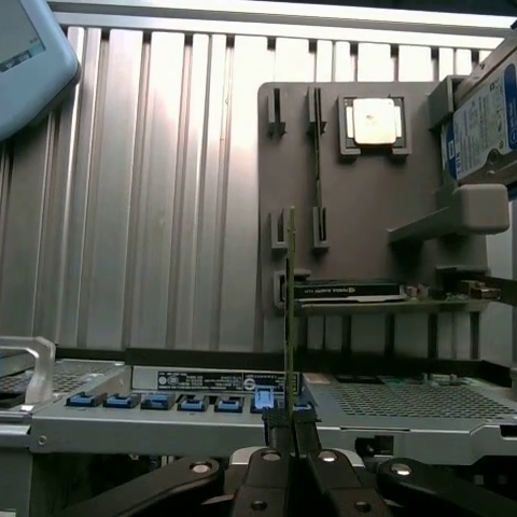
[request] Does the square silver processor socket measure less than 8cm from side to side?
[A] No [B] Yes
[reply] B
[request] What depth would a depth sensor at the camera report for the square silver processor socket?
[A] 17.4cm [B] 82.3cm [C] 8.0cm [D] 37.9cm
[reply] D
[request] How far from the square silver processor socket near <376, 117> is the grey holder near <39, 392>?
[A] 72.8cm [B] 157.9cm [C] 33.5cm [D] 15.4cm
[reply] C
